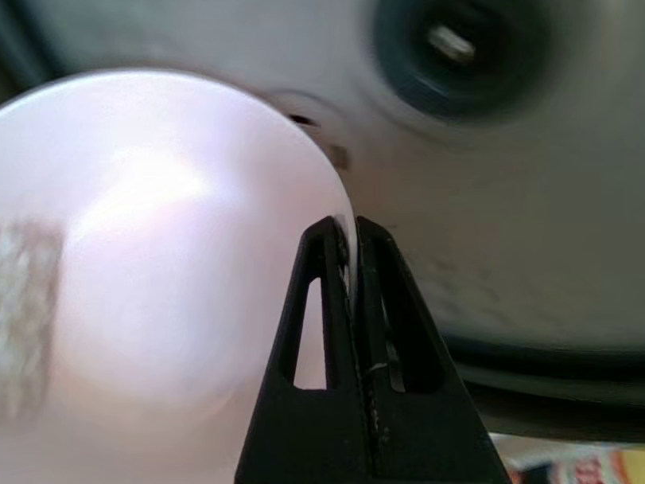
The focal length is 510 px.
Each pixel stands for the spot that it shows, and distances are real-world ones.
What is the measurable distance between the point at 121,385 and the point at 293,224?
3.47 inches

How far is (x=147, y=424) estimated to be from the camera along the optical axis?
182 millimetres

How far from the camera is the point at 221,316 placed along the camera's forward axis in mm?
186

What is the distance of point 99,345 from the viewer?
0.611ft

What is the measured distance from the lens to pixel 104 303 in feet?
0.610

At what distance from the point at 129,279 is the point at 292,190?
70 mm

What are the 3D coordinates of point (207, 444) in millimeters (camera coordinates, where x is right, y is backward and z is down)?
(-41, -178, 72)

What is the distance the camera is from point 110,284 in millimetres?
186

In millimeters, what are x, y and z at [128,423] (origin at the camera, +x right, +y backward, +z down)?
(-71, -181, 66)

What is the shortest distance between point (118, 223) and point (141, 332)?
0.042 metres

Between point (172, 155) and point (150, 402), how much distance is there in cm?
9.2

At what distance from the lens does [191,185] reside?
19.2cm

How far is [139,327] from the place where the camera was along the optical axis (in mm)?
187

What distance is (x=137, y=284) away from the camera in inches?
7.36
